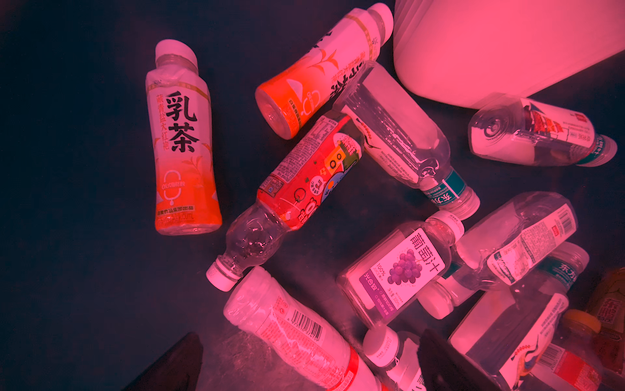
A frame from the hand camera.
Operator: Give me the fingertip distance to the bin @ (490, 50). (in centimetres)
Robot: About 29.9 cm.
